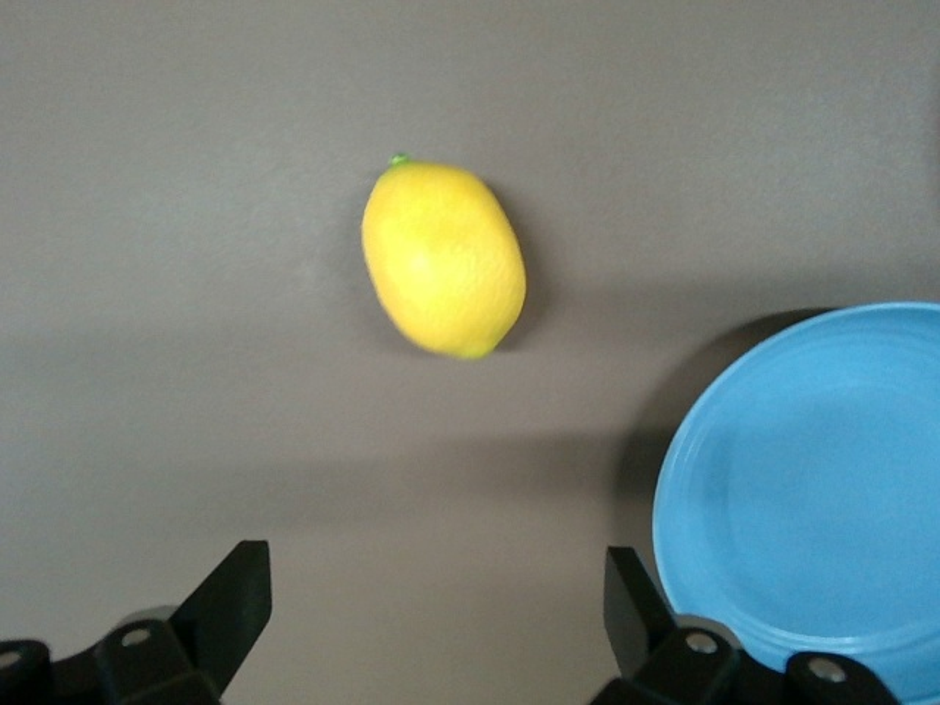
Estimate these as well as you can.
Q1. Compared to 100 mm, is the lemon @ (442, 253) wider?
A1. No.

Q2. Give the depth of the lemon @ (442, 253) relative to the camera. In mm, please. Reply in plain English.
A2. The lemon @ (442, 253) appears at a camera distance of 217 mm.

